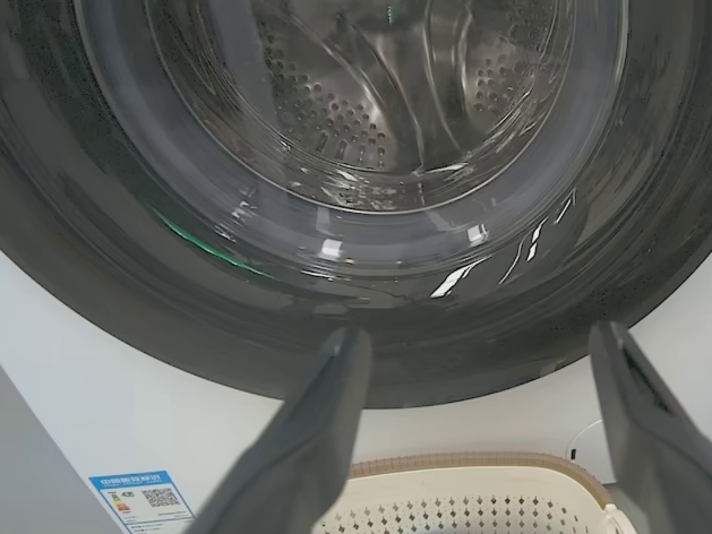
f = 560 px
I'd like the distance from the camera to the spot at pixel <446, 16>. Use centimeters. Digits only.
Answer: 33.7
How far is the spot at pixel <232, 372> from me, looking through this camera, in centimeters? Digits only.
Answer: 40.7
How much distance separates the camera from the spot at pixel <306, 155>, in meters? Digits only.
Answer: 0.398
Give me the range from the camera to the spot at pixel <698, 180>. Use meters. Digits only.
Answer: 0.293
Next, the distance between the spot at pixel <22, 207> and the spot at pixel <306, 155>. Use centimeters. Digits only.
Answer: 16.0
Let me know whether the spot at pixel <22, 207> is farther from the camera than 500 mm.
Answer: no
